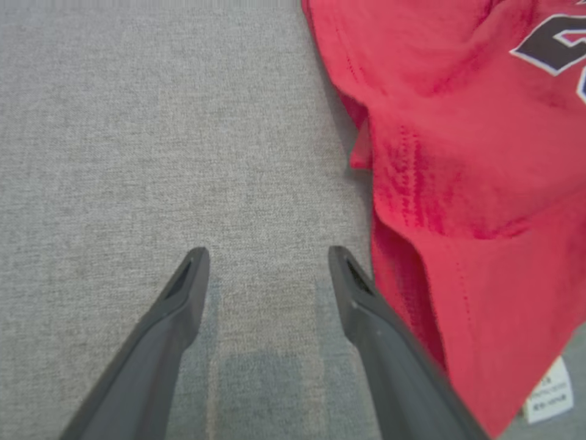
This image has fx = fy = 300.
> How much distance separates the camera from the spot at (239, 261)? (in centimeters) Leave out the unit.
12.3
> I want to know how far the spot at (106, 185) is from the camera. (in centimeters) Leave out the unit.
12.6
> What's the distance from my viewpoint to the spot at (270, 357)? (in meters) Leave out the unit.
0.115
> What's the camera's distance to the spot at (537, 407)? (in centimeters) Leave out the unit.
12.7
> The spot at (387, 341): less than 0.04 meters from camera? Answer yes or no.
no
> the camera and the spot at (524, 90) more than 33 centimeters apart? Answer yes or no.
no
